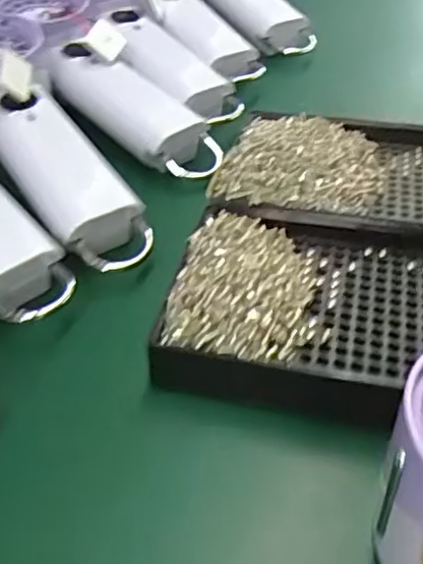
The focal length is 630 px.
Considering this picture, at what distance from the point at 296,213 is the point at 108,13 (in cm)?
23.1

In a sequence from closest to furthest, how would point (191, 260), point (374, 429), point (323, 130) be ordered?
point (374, 429)
point (191, 260)
point (323, 130)

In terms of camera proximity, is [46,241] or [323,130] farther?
[323,130]

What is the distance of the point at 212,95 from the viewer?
0.369 meters

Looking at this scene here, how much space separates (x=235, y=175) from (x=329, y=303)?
3.18 inches

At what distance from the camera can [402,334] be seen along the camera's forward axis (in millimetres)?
235

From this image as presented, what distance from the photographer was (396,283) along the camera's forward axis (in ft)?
0.836

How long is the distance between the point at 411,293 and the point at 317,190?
0.068 meters

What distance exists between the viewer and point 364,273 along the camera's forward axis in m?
0.259

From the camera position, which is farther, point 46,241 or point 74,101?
point 74,101

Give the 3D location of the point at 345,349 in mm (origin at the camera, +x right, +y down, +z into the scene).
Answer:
(48, 24, 230)

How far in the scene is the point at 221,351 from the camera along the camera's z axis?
0.219 meters

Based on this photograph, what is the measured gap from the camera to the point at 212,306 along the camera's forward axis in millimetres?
230

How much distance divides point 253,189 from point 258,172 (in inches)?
0.51

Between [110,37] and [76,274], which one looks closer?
[76,274]

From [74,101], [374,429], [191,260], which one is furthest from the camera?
[74,101]

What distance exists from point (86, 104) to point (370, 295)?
20.4 cm

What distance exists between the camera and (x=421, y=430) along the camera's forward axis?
155 mm

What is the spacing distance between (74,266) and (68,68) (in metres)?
0.151

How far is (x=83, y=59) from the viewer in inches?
14.42

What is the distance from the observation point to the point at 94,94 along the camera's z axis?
0.361 metres

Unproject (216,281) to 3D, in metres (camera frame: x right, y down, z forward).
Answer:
(0.002, 0.000, 0.238)

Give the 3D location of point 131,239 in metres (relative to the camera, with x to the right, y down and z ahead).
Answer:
(-0.039, -0.020, 0.304)
